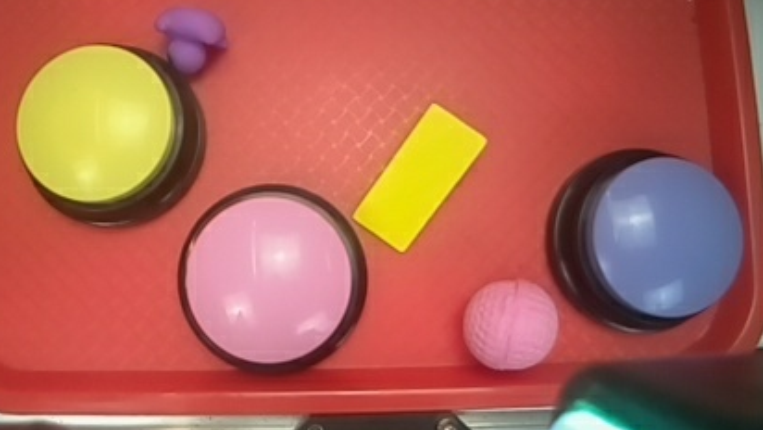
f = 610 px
To fit around the yellow block located at 443,147, the fingers should spread 3.0 cm.
The estimated length of the yellow block located at 443,147 is 6.5 cm.
